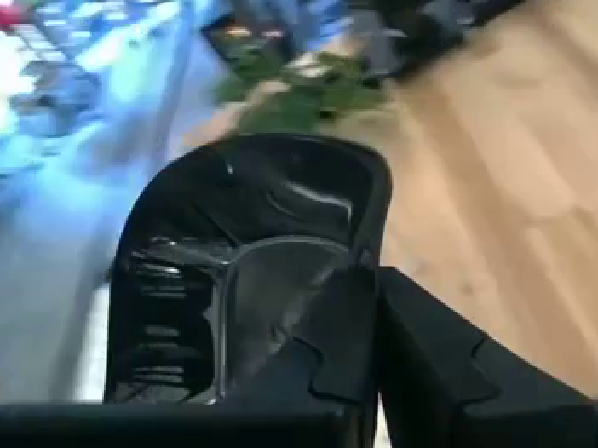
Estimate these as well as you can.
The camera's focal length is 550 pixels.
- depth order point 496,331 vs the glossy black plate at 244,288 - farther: point 496,331
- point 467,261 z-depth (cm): 42.6
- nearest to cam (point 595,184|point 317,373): point 317,373
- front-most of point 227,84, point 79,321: point 227,84
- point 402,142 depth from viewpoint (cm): 56.3
